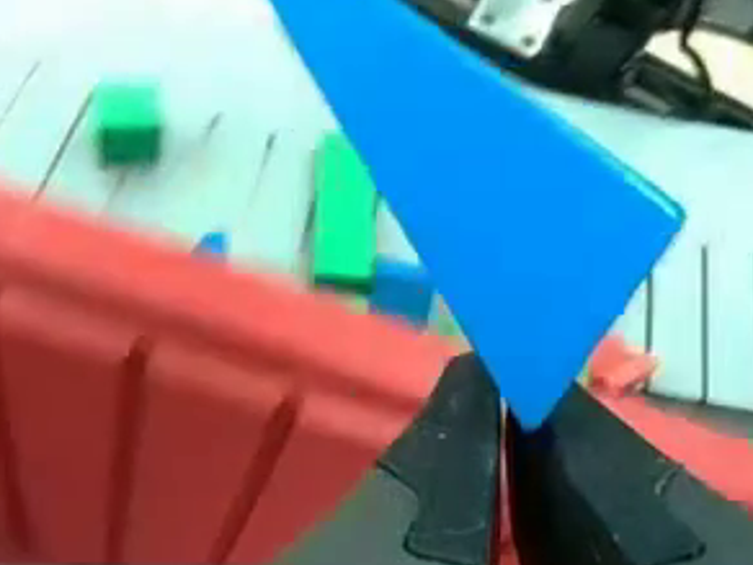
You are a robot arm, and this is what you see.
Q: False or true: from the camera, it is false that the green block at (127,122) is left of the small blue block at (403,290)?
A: False.
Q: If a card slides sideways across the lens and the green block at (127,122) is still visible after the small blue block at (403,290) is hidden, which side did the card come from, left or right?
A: Right.
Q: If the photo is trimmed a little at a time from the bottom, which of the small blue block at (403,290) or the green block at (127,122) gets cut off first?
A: The small blue block.
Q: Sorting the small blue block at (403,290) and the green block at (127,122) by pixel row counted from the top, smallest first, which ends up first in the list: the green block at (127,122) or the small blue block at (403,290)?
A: The green block.
